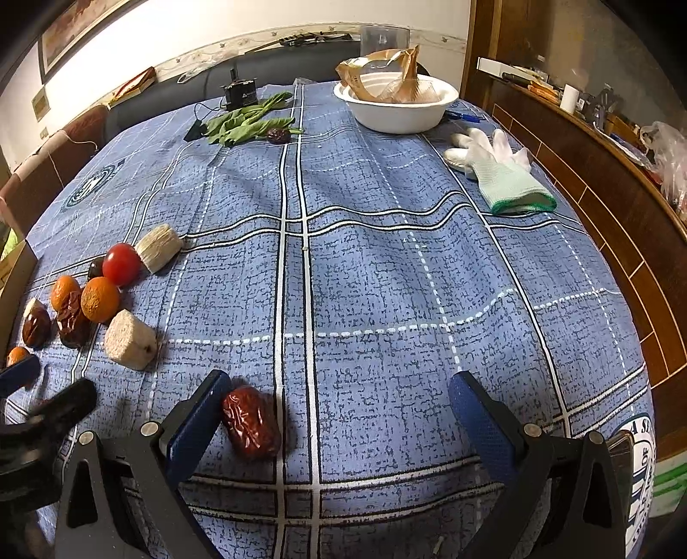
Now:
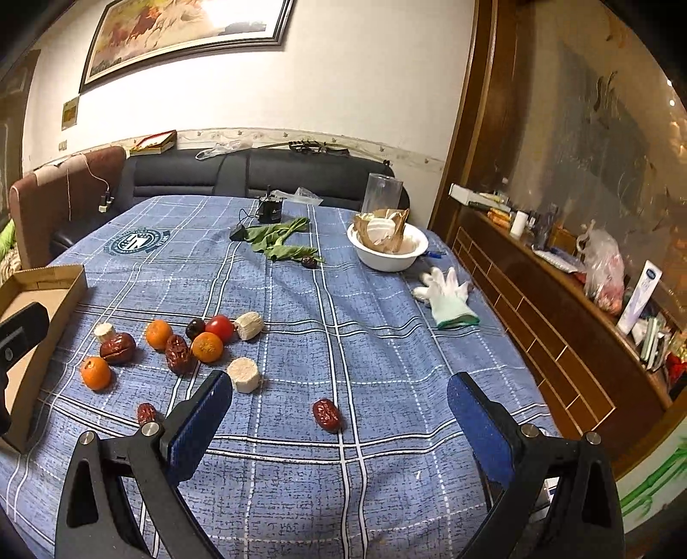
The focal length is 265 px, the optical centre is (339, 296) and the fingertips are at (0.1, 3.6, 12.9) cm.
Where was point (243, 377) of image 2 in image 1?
[116, 349]
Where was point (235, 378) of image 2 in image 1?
[110, 350]
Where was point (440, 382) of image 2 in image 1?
[509, 329]
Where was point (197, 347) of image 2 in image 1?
[82, 305]
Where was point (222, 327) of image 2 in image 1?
[121, 260]
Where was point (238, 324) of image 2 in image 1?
[137, 251]
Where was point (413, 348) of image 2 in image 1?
[453, 249]
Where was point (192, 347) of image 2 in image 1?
[82, 305]
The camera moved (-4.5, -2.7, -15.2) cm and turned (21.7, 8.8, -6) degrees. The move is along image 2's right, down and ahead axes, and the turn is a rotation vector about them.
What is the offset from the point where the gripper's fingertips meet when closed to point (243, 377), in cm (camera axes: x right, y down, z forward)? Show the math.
Same point in image 1: (116, 349)
Lens distortion: too large to triangulate
Depth ≈ 21.7 cm
Right of the camera ≈ -8.6 cm
Down from the camera ≈ 7.2 cm
From the fingertips = (right, down, depth) - fingertips = (-8.6, 7.2, 21.7) - (0.1, 3.6, 12.9) = (-8.7, 3.6, 8.8) cm
Would closing now pinch that exact spot? no
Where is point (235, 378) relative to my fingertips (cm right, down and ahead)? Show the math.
Same point in image 1: (110, 350)
Lens distortion: too large to triangulate
Depth ≈ 21.5 cm
Right of the camera ≈ -9.3 cm
Down from the camera ≈ 7.3 cm
From the fingertips = (right, down, depth) - fingertips = (-9.3, 7.3, 21.5) - (0.1, 3.6, 12.9) = (-9.4, 3.7, 8.6) cm
Would closing now pinch that exact spot? no
